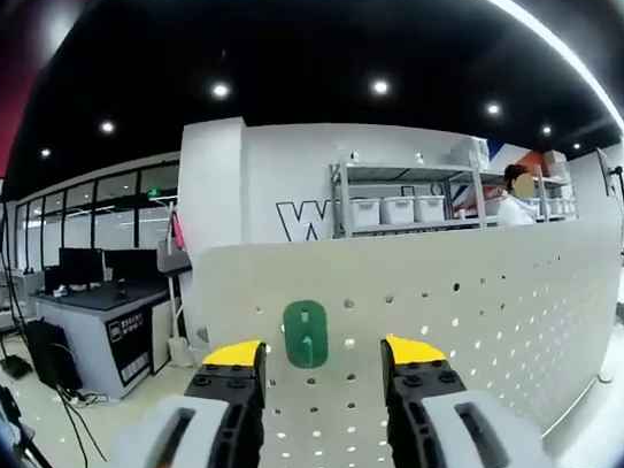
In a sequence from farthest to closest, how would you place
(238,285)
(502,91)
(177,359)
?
(502,91) > (177,359) > (238,285)

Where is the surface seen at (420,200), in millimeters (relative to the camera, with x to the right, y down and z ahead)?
(994, -304, 2069)

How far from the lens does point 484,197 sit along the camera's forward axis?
2.640 metres

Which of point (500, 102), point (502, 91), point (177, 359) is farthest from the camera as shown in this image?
point (500, 102)

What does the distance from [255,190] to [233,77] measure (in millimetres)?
1327

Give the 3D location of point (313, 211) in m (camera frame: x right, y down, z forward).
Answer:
(0.012, -0.246, 2.602)

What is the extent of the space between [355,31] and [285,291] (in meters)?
2.486

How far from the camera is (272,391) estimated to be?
134mm

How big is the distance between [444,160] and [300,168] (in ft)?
6.189

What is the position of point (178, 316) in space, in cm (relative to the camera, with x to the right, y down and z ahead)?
(-137.6, 85.6, 213.2)

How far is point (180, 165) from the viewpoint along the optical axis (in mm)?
2265

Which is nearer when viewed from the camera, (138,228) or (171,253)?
(171,253)

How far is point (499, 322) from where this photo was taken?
0.144 m

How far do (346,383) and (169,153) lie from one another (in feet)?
12.229

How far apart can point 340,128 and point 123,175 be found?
11.036 ft

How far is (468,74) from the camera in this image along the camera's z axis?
1961mm

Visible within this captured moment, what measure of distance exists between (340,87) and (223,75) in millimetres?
1357

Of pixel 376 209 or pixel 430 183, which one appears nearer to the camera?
pixel 376 209

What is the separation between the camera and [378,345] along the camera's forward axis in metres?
0.139

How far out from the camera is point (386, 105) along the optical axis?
2.692 metres

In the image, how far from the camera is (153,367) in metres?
1.611

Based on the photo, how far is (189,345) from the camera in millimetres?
1984
